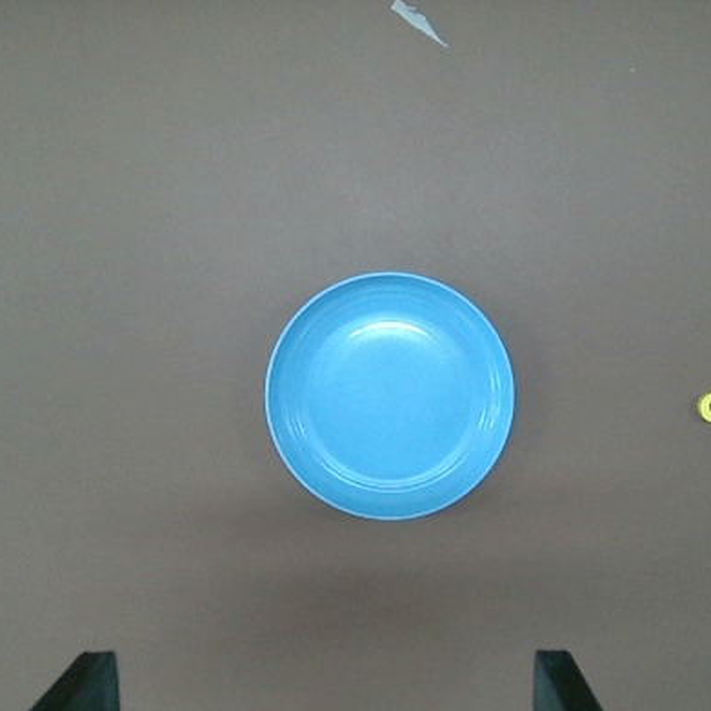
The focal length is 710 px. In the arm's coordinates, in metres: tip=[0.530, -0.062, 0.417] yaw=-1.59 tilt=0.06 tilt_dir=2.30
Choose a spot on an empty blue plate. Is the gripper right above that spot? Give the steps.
Empty blue plate: pixel (390, 393)
Going straight down, the gripper lands at: (382, 411)
Gap right in the picture ~ 0.007 m
Gap up in the picture ~ 0.015 m
Picture right, in the arm's axes = (cos(yaw), sin(yaw)) = (cos(-1.59), sin(-1.59)) = (-0.019, -1.000)
Picture up, in the arm's axes = (-sin(yaw), cos(yaw)) = (1.000, -0.019)
Move = gap right * picture right + gap up * picture up = 0.007 * (-0.019, -1.000) + 0.015 * (1.000, -0.019) = (0.015, -0.007) m
Target = tip + move = (0.530, -0.062) + (0.015, -0.007) = (0.545, -0.069) m
Distance to move = sqrt(0.015**2 + (-0.007)**2) = 0.017 m
Lined up (within 0.02 m)? 0.017 < 0.02, so yes
